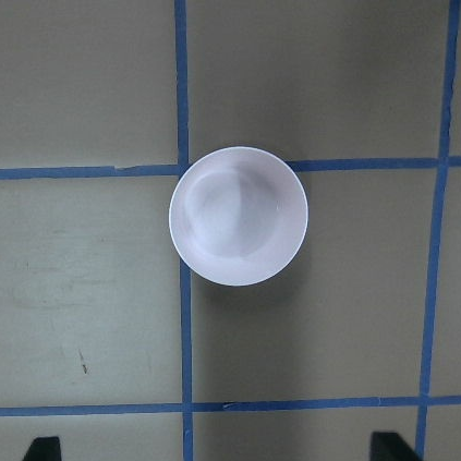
the pink bowl at pixel (239, 216) width (real) (cm): 12
sensor-to-pink bowl at pixel (239, 216) distance (cm): 47
